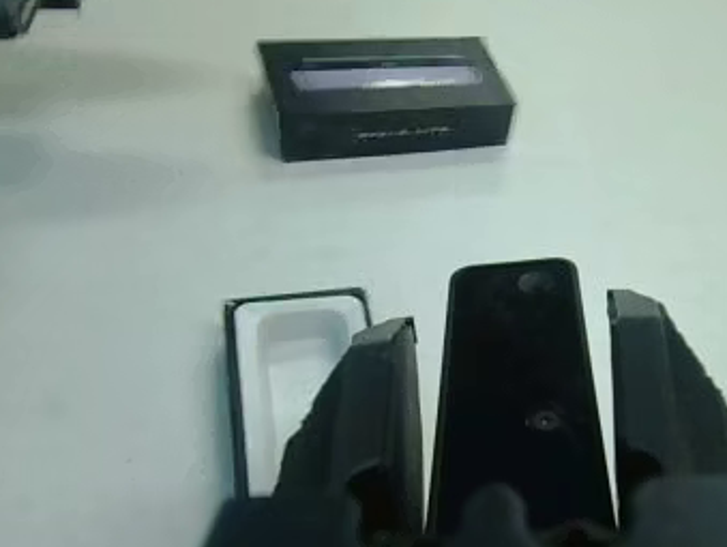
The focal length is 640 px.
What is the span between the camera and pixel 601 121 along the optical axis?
346 mm

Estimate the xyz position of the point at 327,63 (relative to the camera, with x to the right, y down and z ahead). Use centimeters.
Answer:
(-1.5, -9.7, 32.1)

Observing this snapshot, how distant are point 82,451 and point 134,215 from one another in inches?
4.09

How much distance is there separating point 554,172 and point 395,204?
3.37 inches

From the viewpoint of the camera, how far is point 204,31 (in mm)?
373

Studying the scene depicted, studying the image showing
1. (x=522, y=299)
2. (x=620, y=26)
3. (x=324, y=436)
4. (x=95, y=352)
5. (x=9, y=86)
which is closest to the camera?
(x=324, y=436)

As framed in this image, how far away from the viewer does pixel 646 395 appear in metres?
0.078

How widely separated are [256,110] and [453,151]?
96mm

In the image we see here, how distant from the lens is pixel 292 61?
0.320 metres

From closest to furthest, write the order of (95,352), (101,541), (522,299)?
1. (522,299)
2. (101,541)
3. (95,352)

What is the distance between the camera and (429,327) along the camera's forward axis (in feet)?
0.850

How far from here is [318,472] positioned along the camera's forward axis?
79mm

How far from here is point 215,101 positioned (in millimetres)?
339

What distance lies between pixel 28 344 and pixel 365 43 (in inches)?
7.74

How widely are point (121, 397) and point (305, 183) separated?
4.79 inches

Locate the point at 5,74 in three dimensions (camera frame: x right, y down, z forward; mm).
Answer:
(-159, -89, 345)

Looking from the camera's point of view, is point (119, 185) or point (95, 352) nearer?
point (95, 352)

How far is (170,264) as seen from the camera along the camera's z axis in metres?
0.277

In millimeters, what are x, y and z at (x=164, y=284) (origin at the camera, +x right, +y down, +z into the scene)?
(-75, 5, 270)

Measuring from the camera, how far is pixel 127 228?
0.945 feet

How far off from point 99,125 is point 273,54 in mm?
82

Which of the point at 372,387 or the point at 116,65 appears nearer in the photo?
the point at 372,387

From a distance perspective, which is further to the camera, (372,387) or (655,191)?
(655,191)
